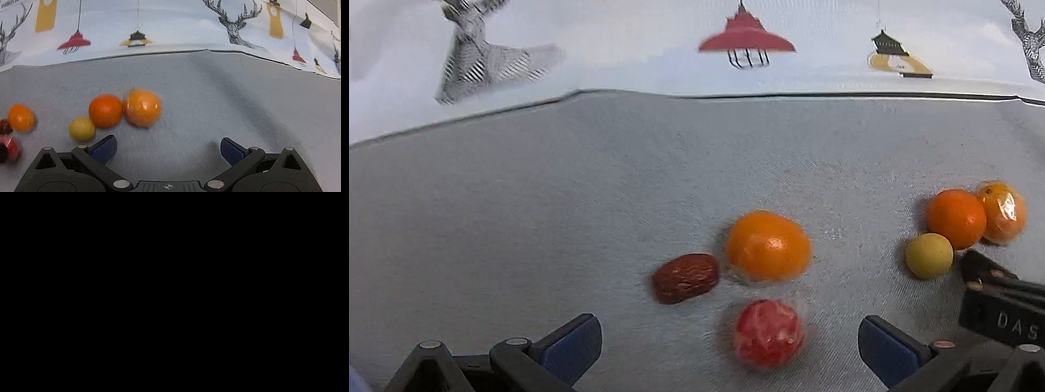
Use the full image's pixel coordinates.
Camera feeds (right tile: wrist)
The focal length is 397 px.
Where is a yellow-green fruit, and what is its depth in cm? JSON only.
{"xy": [928, 255], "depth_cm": 19.8}
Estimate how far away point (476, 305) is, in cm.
17.6
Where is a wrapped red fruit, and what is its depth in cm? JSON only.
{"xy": [767, 334], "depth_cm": 16.3}
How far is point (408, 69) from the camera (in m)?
0.268
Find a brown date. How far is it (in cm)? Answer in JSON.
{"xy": [685, 277], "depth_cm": 18.7}
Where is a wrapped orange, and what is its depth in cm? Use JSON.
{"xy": [767, 245], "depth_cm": 18.3}
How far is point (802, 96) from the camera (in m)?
0.283
